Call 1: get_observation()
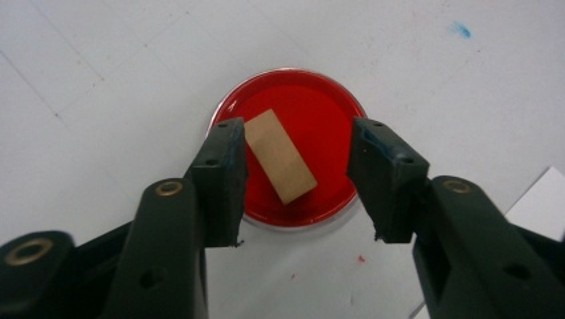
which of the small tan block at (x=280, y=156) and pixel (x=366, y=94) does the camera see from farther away pixel (x=366, y=94)
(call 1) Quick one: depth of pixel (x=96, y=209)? 14.3 centimeters
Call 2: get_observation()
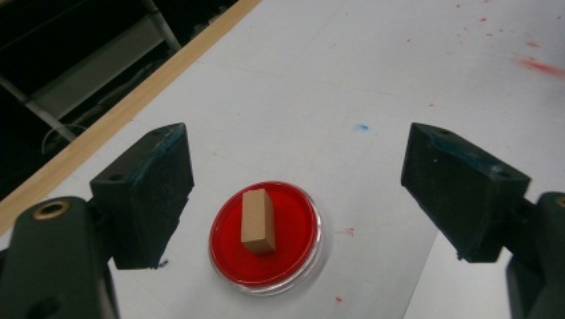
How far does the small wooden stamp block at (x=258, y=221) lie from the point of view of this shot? 17.3 centimeters
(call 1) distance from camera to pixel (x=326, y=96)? 14.1 centimeters
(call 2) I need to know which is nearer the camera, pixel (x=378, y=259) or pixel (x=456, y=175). pixel (x=456, y=175)
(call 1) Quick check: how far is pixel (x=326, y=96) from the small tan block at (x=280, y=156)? 4.8 centimeters
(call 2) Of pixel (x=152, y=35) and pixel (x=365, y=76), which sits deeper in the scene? pixel (x=152, y=35)
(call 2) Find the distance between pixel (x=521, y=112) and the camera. 21.3 centimeters
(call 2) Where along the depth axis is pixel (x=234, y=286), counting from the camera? 18.4 centimeters
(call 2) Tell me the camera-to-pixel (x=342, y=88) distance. 28.4 centimeters
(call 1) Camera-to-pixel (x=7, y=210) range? 14.2 centimeters
